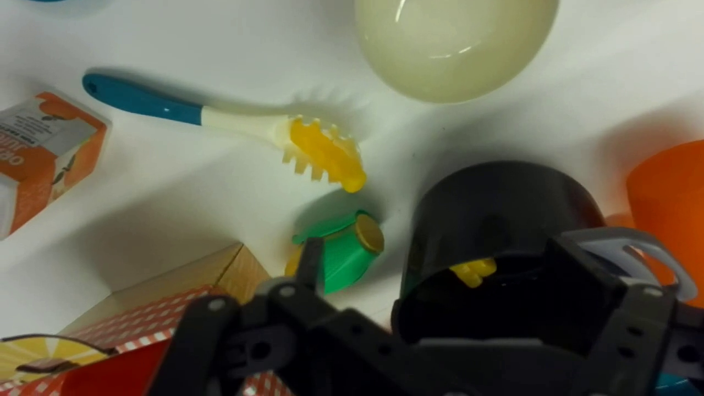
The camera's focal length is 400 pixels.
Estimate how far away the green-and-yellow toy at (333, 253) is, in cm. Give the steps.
Physical span ≈ 4.4 cm
Edge pixels: (322, 222), (346, 287)
Apparent span = sqrt((346 - 322)^2 + (287 - 222)^2) = 69 px
Depth = focal length * physical span / apparent span = 400 * 4.4 / 69 = 25.5 cm
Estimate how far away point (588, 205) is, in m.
0.21
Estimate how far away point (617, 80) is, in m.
0.21
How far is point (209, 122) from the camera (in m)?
0.23
